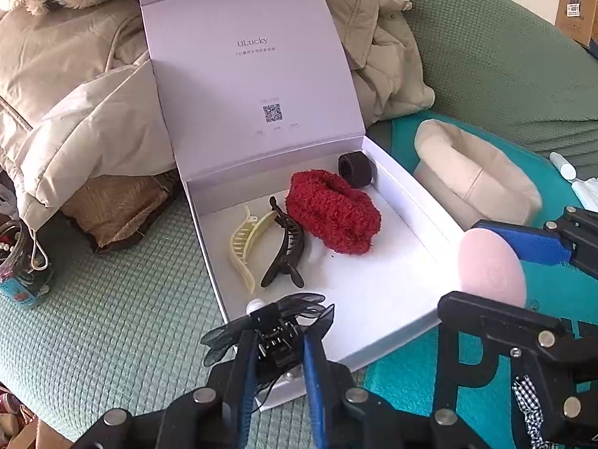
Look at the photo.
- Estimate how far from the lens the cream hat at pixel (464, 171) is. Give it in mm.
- ~261 mm.
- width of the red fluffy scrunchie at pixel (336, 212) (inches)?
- ~3.9 in.
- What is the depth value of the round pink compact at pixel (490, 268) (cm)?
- ~11.3 cm.
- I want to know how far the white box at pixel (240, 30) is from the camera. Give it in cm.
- ~25.7 cm.
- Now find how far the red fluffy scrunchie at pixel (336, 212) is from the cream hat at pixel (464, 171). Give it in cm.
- ~15.2 cm.
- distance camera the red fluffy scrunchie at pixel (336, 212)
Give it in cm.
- ~26.7 cm.
